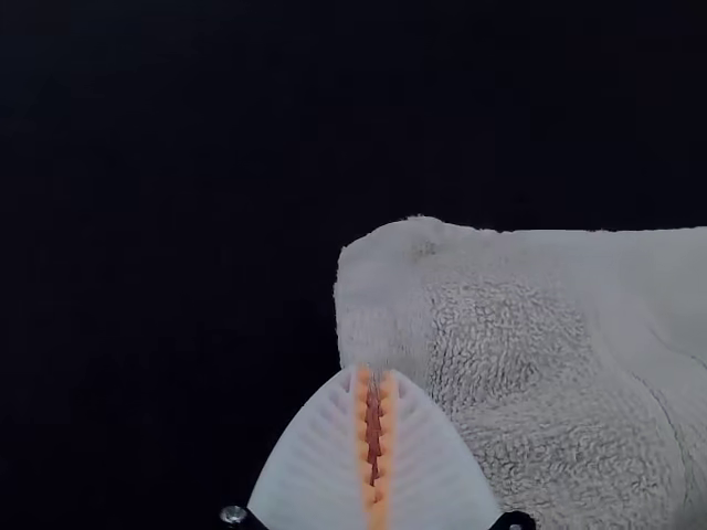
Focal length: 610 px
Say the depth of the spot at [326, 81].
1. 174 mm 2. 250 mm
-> 2
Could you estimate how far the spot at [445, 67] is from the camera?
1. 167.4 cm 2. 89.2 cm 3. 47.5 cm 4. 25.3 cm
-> 4
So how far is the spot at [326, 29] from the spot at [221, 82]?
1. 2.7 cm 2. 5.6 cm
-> 2
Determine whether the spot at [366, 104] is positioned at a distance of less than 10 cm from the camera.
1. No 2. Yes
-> 1
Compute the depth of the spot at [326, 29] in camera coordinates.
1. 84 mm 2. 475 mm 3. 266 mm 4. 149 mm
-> 3
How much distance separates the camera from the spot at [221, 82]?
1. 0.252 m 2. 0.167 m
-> 1
